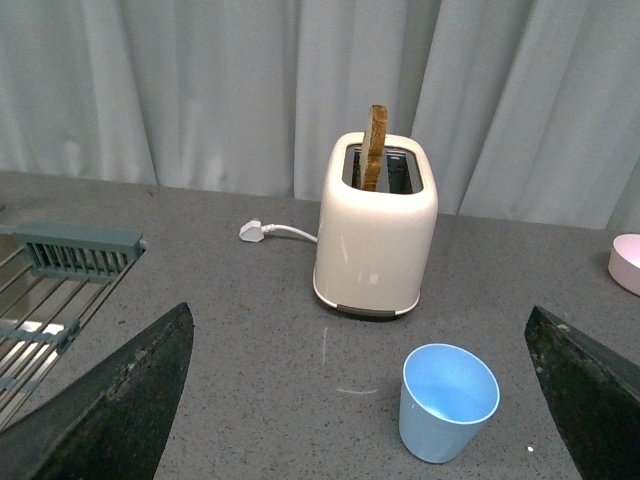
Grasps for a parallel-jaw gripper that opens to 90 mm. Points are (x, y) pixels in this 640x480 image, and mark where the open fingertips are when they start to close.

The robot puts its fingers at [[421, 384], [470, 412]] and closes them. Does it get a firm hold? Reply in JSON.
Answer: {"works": false, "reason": "too_narrow"}

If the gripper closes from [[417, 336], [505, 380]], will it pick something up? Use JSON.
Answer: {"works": false, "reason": "misses"}

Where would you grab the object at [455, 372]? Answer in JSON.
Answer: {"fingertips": [[395, 376], [495, 424]]}

